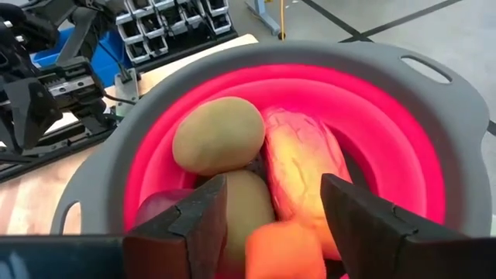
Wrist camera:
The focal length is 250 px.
Along the approach direction, how far must the gripper still advance to reach the red bowl seen at (403,147) (centimetres)? Roughly is fine. Don't use digits.
Answer:
Four centimetres.
Determine whether the gripper is lined up with the red bowl seen at (403,147) to a tolerance of 3.4 centimetres. Return a boolean.
Answer:
False
